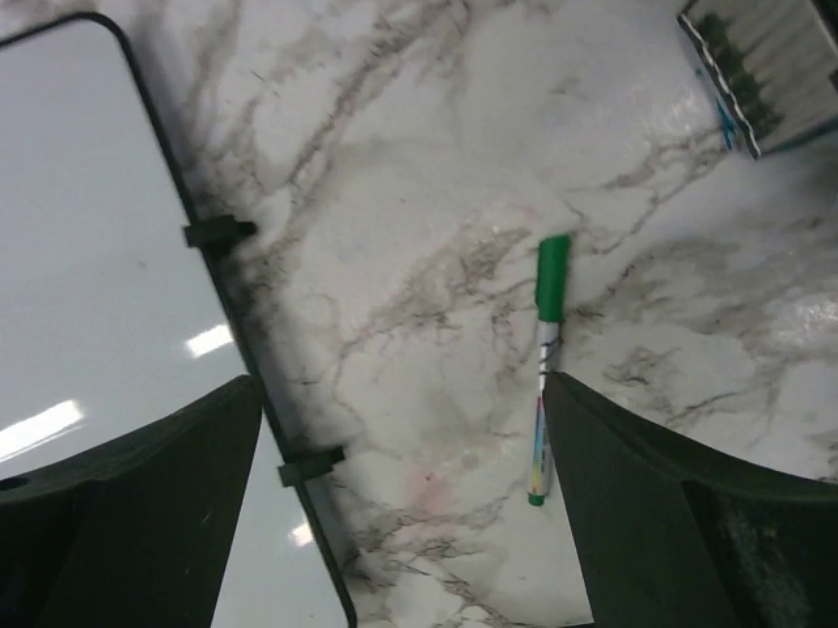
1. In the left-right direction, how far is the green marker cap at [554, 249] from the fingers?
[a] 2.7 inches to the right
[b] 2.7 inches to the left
a
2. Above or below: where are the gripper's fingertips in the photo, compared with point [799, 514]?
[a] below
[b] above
b
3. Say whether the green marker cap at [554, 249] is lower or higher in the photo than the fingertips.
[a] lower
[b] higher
b
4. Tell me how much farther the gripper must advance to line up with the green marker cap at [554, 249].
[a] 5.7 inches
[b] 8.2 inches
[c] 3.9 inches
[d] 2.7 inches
c
